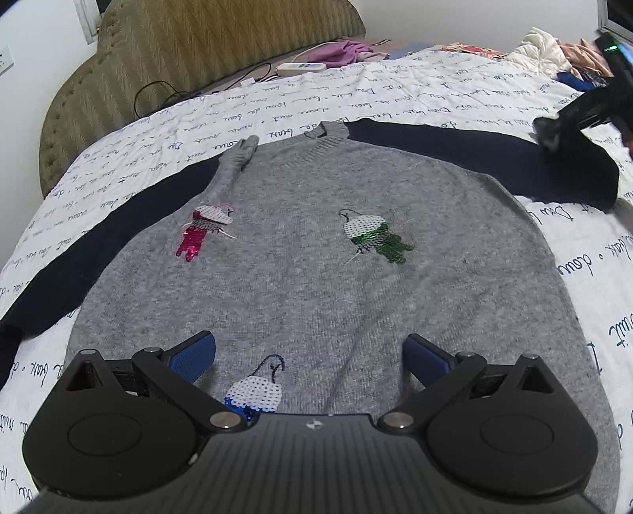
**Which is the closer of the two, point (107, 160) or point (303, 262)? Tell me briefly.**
Point (303, 262) is nearer.

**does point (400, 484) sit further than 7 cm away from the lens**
no

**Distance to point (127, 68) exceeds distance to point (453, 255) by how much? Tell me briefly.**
Close to 49.1 cm.

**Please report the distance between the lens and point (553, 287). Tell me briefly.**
Somewhere near 15.5 cm.

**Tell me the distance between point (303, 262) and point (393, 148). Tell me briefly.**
I'd say 18.7 cm.

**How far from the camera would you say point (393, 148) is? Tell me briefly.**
Roughly 30.4 cm.

